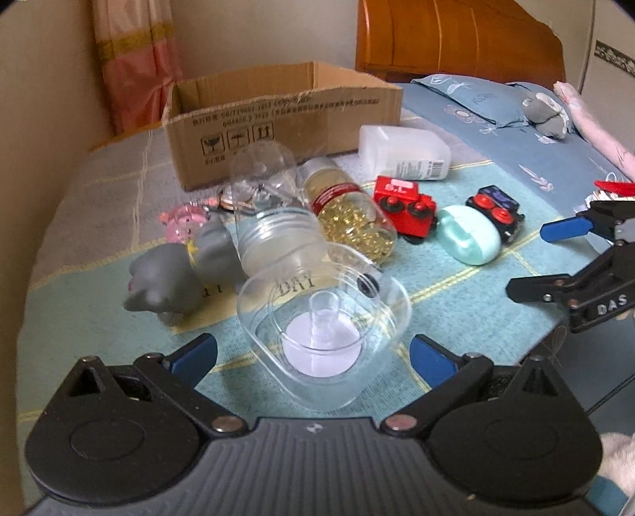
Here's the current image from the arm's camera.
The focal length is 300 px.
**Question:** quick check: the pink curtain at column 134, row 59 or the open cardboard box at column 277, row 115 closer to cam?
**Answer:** The open cardboard box

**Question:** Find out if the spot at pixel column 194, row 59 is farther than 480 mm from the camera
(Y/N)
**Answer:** Y

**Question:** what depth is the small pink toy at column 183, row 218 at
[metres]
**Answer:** Approximately 0.204 m

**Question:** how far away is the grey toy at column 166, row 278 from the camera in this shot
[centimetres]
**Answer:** Approximately 15.0 cm

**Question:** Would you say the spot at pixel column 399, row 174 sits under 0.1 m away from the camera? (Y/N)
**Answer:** N

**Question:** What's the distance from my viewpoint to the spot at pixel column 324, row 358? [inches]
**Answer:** Approximately 6.3 in

